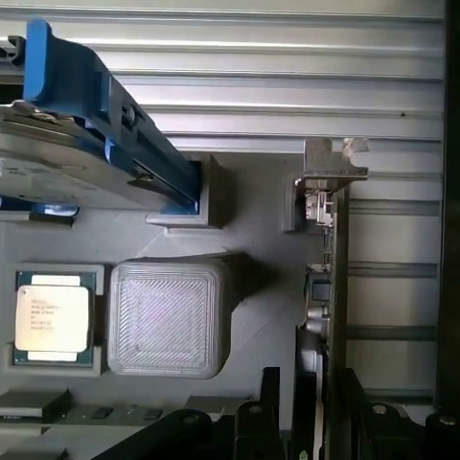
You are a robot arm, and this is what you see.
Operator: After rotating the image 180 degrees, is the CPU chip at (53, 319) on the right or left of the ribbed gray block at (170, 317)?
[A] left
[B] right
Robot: B
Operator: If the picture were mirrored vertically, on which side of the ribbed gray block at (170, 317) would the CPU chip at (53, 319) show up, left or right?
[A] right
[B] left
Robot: B
